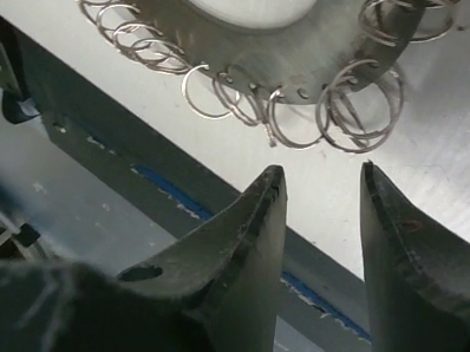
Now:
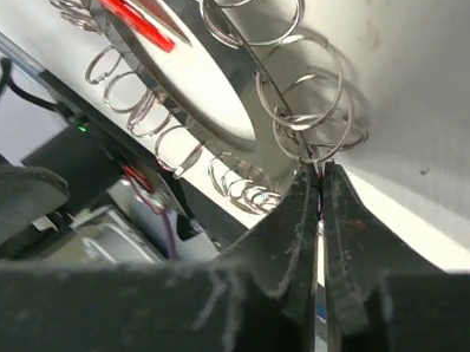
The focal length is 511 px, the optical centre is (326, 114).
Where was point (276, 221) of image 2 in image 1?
on the gripper
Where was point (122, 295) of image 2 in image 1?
on the gripper
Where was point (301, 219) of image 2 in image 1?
on the gripper
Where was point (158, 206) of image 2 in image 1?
out of view
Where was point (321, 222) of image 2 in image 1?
on the gripper
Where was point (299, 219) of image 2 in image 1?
on the gripper
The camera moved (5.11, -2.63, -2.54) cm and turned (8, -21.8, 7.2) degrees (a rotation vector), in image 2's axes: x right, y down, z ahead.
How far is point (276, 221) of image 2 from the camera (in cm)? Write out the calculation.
In image 1: it moves with the camera, so can't triangulate
Depth ≈ 9.7 cm
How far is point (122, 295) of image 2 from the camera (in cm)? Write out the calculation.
In image 1: it moves with the camera, so can't triangulate
Depth ≈ 3.2 cm
